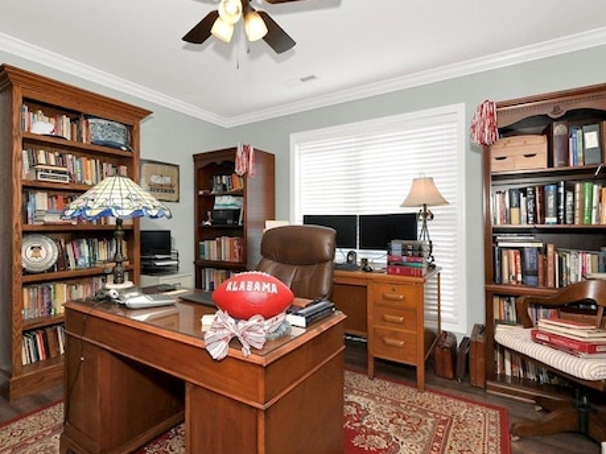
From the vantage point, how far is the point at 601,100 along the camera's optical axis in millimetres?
2420

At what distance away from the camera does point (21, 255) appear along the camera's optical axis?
224 centimetres

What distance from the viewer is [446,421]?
215 cm

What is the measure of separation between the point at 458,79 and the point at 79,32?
3.05m

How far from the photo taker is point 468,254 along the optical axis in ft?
10.3

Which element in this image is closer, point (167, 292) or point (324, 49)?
point (167, 292)

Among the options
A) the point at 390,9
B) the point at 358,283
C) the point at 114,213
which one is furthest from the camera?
the point at 358,283

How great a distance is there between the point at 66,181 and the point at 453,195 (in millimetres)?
3235

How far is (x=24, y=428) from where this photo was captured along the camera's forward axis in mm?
1866

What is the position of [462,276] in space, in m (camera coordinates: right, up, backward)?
(1.36, -0.43, -3.14)

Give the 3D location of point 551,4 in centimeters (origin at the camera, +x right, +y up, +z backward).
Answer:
(154, 139, -237)

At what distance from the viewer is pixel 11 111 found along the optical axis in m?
2.22

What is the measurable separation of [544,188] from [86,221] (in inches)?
139

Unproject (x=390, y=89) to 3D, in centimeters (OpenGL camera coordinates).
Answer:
(81, 132, -347)

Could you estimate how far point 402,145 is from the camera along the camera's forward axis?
3451 millimetres

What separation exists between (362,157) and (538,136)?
1447 mm

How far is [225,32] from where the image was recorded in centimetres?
170

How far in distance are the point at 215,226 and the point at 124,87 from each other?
1669mm

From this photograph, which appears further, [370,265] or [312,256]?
[370,265]

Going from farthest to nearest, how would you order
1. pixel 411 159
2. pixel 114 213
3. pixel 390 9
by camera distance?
pixel 411 159, pixel 390 9, pixel 114 213

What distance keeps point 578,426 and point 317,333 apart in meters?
1.81

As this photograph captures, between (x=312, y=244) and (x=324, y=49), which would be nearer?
(x=312, y=244)

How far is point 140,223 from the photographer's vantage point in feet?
11.0
